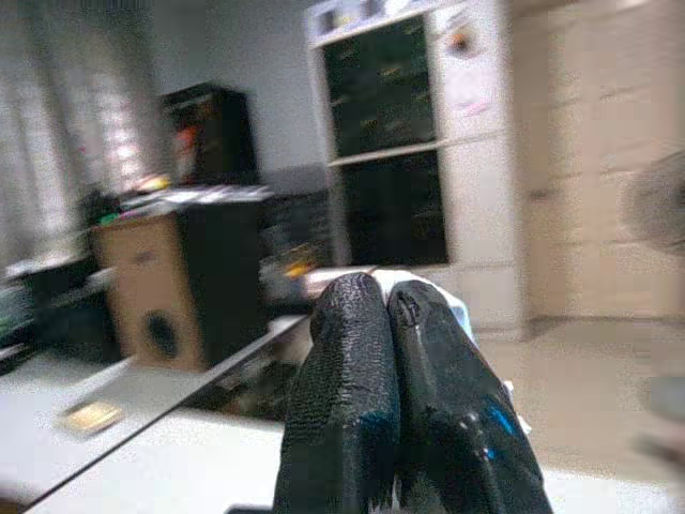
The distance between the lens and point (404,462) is 6.3 centimeters.
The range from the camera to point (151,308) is 94.1 centimeters.
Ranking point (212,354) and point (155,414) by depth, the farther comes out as point (212,354).
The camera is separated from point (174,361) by 94.1 centimeters.
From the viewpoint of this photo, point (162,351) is 95.4 centimeters away.
